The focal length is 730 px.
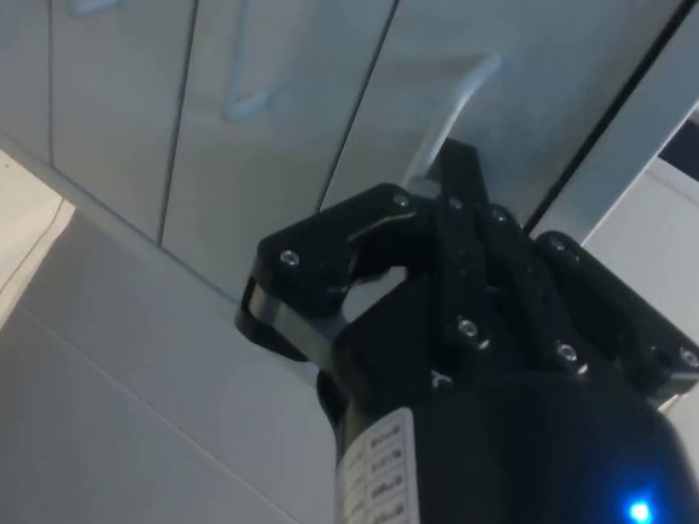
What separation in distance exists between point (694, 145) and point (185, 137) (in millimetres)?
1469

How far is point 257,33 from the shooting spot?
0.895ft

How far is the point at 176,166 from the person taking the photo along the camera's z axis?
1.130 feet

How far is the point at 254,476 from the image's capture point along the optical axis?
4.041 ft

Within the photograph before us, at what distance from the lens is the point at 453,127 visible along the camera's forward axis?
24.6 cm

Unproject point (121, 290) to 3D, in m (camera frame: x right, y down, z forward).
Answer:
(-0.400, 0.050, 1.290)

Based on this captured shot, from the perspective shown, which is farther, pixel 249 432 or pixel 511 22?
pixel 249 432

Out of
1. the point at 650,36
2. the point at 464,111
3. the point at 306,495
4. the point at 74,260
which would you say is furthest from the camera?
the point at 74,260

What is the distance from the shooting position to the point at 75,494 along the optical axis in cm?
130.9

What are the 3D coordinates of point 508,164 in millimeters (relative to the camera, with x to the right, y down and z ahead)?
(52, -32, 243)

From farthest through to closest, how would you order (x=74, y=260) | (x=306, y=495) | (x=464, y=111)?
(x=74, y=260) > (x=306, y=495) > (x=464, y=111)

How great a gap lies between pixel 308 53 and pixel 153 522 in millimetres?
1184

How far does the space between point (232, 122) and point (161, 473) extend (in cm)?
109.0

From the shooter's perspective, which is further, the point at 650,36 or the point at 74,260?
the point at 74,260

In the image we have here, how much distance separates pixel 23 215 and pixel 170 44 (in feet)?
1.098

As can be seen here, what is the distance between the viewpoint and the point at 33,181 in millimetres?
564

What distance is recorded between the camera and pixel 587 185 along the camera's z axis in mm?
230

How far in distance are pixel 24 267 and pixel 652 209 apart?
89.8 cm

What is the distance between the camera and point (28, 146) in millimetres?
407

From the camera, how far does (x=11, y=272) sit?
24.04 inches

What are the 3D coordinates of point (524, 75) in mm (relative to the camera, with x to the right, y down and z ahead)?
(53, -56, 223)

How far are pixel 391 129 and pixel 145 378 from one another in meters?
1.111

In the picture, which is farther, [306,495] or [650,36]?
[306,495]
